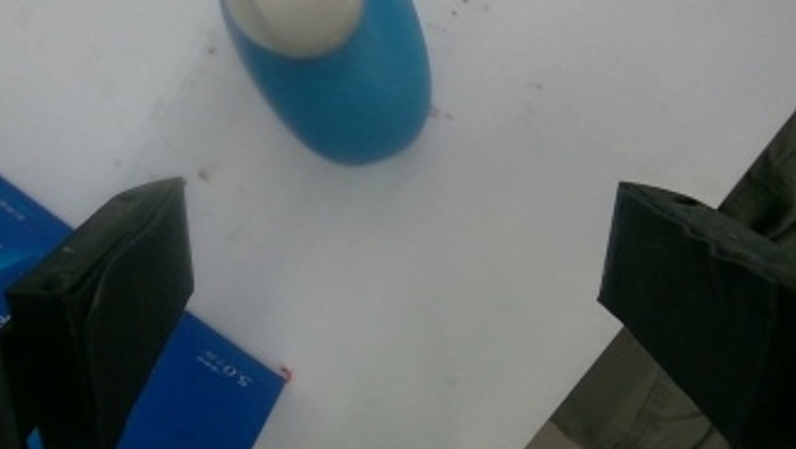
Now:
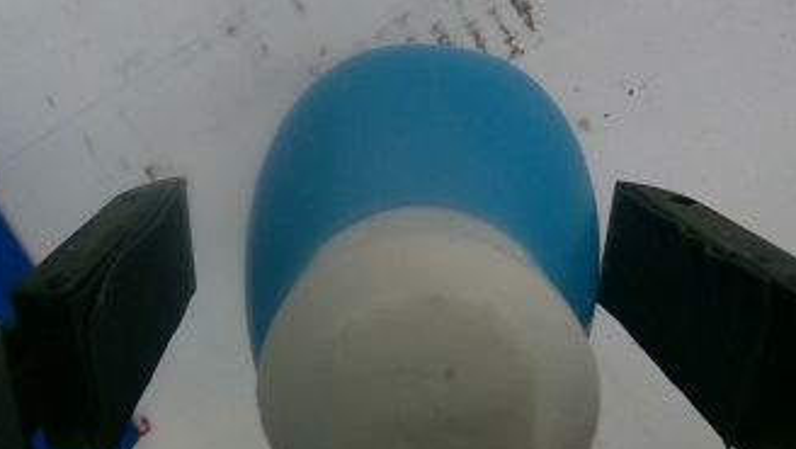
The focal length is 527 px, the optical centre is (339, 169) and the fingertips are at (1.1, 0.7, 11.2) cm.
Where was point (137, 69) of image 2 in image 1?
[163, 109]
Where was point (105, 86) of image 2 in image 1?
[148, 132]
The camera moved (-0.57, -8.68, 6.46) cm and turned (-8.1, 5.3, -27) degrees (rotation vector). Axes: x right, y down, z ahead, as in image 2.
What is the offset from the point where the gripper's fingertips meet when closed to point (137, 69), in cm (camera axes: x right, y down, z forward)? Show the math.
In image 1: (163, 109)
Lens distortion: small
Without the rotation = (163, 109) rotated by (8.1, -5.3, 27) degrees = (169, -60)
Disparity in y = -60 - 69 = -129 px
Pixels from centre = -60 - 169 = -229 px
Depth = (focal length * move down - pixels from centre * move ahead) / disparity = (527 * (-8.68) - (-229) * 6.46) / (-129) = (-4574.36 - (-1479.34)) / (-129) = -3095.02 / (-129) = 24.0 cm
Right of the camera = (x - centre x) * depth / focal length = (137 - 339) * 24.0 / 527 = -9.2 cm
Down from the camera = (y - centre y) * depth / focal length = (69 - 169) * 24.0 / 527 = -4.6 cm
Offset = (right, down, depth) - fingertips = (-9.2, -4.6, 24.0) - (1.1, 0.7, 11.2) = (-10.3, -5.3, 12.8) cm
Between the fingers? no
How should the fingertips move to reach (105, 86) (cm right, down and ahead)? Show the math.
In image 1: (148, 132)
Lens distortion: small
Without the rotation = (148, 132) rotated by (8.1, -5.3, 27) degrees = (144, -46)
Disparity in y = -46 - 86 = -132 px
Pixels from centre = -46 - 169 = -215 px
Depth = (focal length * move down - pixels from centre * move ahead) / disparity = (527 * (-8.68) - (-215) * 6.46) / (-132) = (-4574.36 - (-1388.9)) / (-132) = -3185.46 / (-132) = 24.1 cm
Right of the camera = (x - centre x) * depth / focal length = (105 - 339) * 24.1 / 527 = -10.7 cm
Down from the camera = (y - centre y) * depth / focal length = (86 - 169) * 24.1 / 527 = -3.8 cm
Offset = (right, down, depth) - fingertips = (-10.7, -3.8, 24.1) - (1.1, 0.7, 11.2) = (-11.8, -4.5, 12.9) cm
Between the fingers? no
